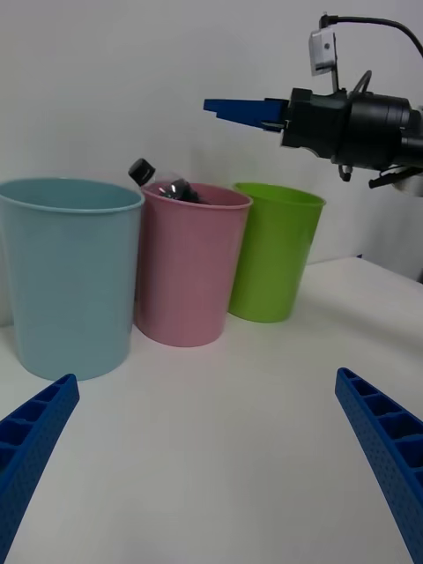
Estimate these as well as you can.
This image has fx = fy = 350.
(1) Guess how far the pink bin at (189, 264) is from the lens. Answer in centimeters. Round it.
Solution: 44 centimetres
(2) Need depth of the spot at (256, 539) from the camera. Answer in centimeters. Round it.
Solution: 27 centimetres
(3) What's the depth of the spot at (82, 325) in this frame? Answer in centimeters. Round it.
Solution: 38 centimetres
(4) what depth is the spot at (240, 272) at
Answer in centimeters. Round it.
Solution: 58 centimetres
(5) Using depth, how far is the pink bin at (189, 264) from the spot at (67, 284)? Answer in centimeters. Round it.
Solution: 15 centimetres
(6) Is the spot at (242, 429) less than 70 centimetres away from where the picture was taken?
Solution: yes
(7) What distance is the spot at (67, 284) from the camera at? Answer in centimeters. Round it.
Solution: 36 centimetres
